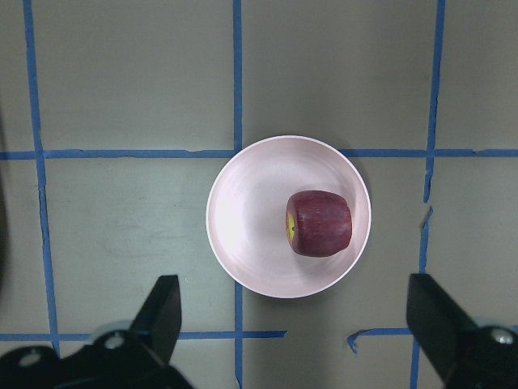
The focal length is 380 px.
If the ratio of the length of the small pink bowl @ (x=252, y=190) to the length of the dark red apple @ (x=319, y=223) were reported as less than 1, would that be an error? yes
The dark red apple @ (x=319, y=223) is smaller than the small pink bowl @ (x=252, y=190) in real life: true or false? true
